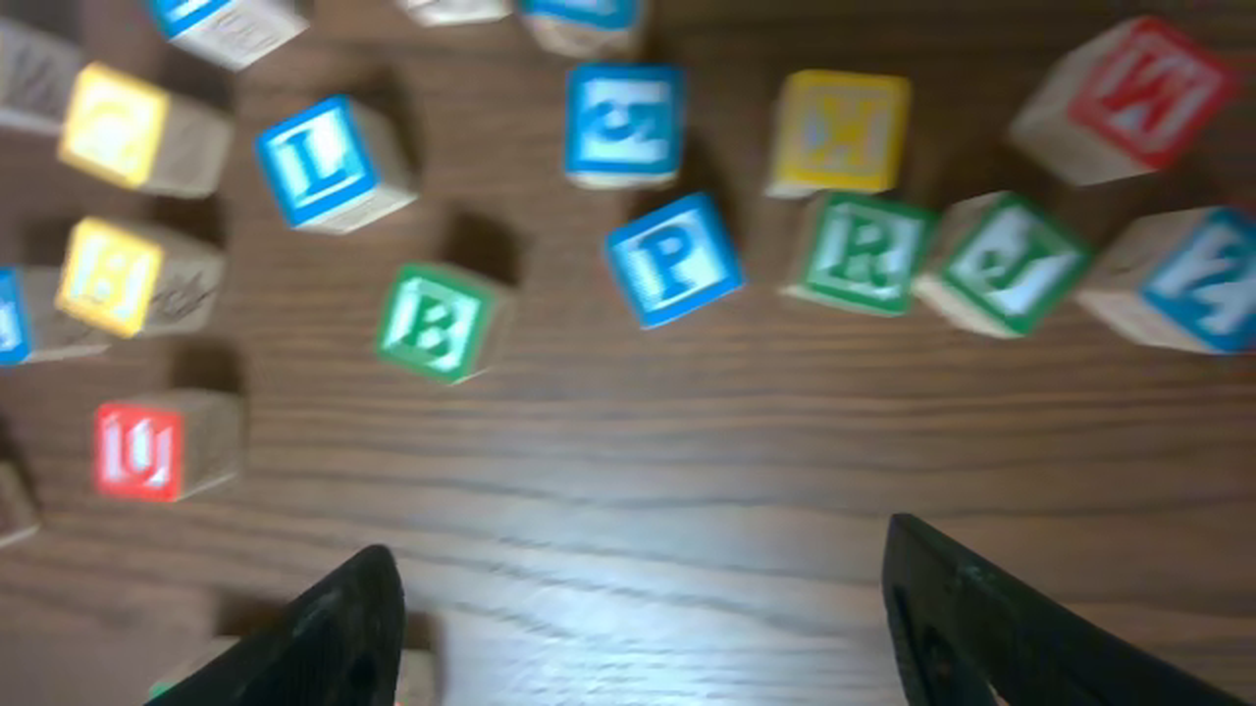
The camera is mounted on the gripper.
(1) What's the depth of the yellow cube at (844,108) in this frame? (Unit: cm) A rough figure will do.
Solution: ~17 centimetres
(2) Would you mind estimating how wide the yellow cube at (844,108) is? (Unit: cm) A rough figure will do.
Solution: ~3 centimetres
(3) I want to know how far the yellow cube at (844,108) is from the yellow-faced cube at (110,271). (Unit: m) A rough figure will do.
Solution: ~0.23 metres
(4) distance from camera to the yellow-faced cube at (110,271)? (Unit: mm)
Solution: ~203 millimetres
